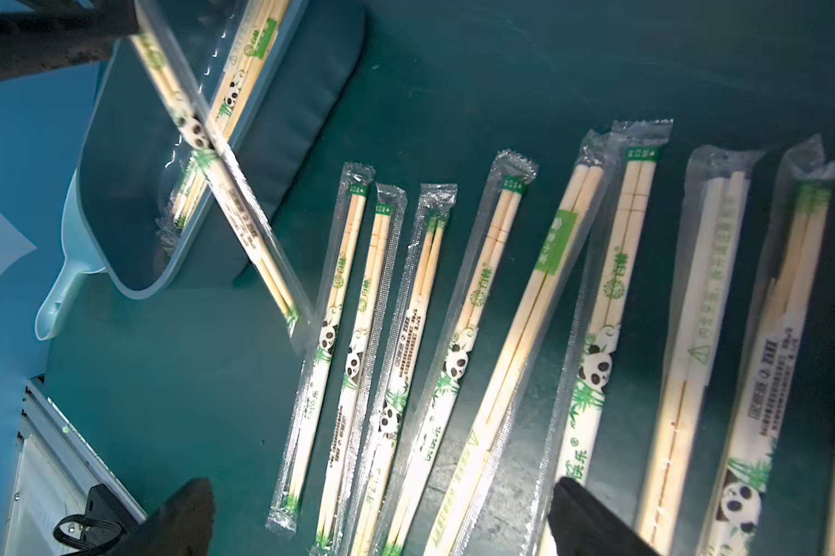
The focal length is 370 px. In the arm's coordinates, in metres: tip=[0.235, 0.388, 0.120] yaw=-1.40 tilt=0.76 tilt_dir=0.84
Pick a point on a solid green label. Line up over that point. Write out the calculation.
Solid green label: pixel (562, 225)
Going straight down, the gripper lands at: (483, 432)
Offset right in the picture ≈ 0.040 m
Offset up in the picture ≈ 0.092 m
Picture right, in the arm's axes = (cos(yaw), sin(yaw)) = (cos(-1.40), sin(-1.40)) = (0.170, -0.985)
Picture up, in the arm's axes = (-sin(yaw), cos(yaw)) = (0.985, 0.170)
Move = offset right · picture right + offset up · picture up = 0.040 · (0.170, -0.985) + 0.092 · (0.985, 0.170) = (0.097, -0.024) m
Goal = tip + move = (0.235, 0.388) + (0.097, -0.024) = (0.332, 0.364) m
Distance to move = √(0.097² + (-0.024)²) = 0.100 m
Lined up to begin with (within 0.02 m)? 0.100 ≥ 0.02, so no
